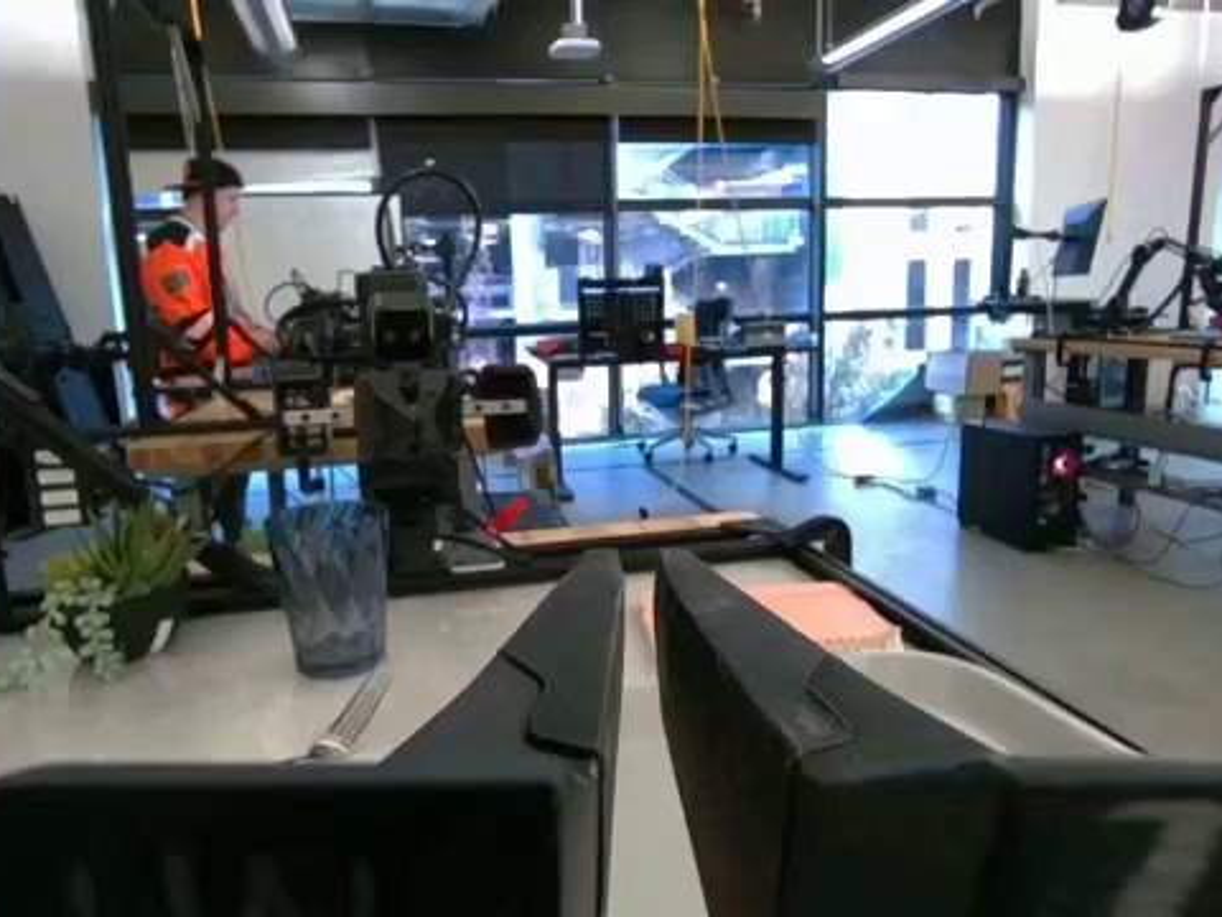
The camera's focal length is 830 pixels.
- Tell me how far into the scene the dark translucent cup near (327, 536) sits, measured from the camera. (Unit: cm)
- 57.1 centimeters
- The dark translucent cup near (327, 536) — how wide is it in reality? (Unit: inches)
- 2.8 inches
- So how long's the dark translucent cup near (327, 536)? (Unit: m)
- 0.122 meters
